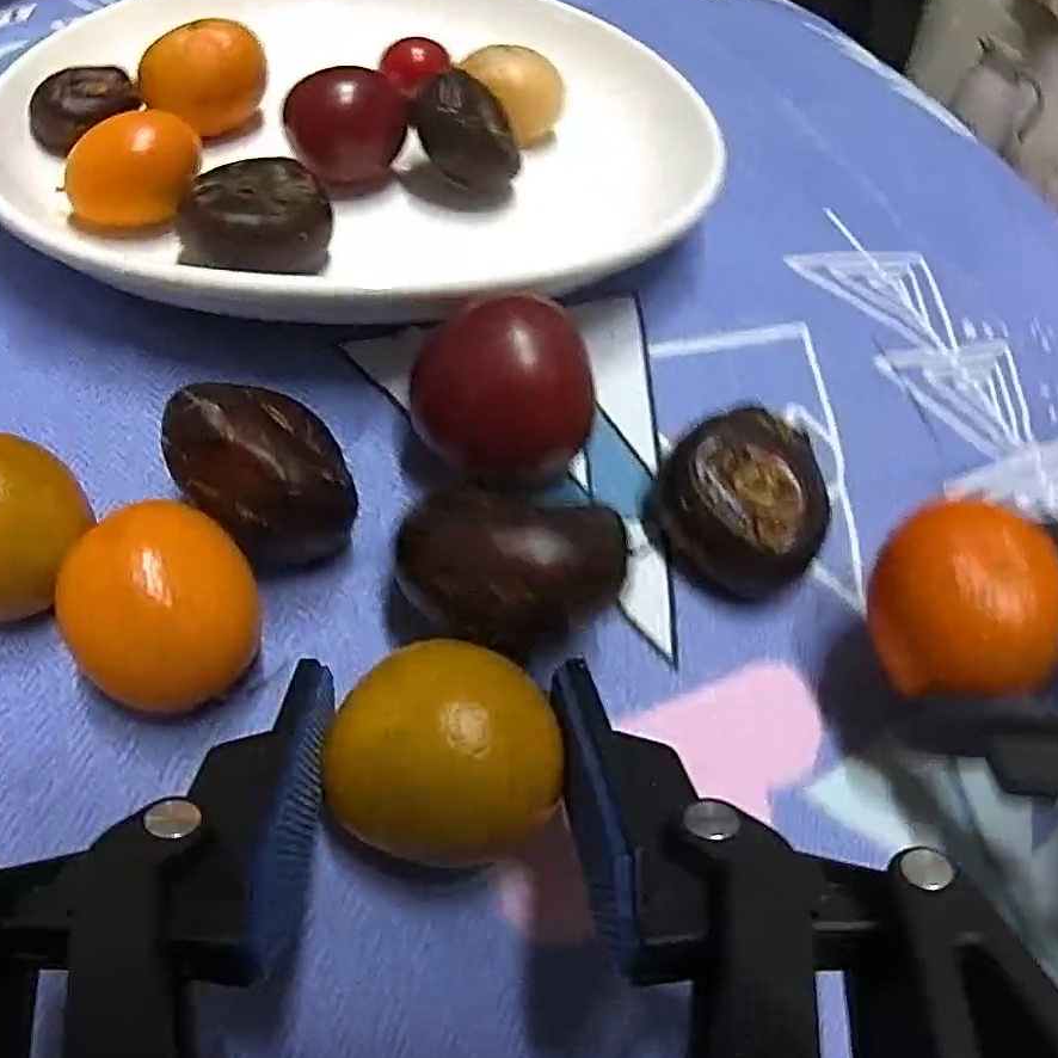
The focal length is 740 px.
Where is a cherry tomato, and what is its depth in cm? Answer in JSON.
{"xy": [345, 117], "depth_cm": 18.9}
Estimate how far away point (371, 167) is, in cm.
20.0
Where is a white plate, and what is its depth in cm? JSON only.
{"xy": [631, 165], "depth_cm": 23.4}
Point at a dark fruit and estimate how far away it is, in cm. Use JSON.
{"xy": [253, 456], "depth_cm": 12.0}
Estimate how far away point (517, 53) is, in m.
0.219
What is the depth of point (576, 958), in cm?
10.7
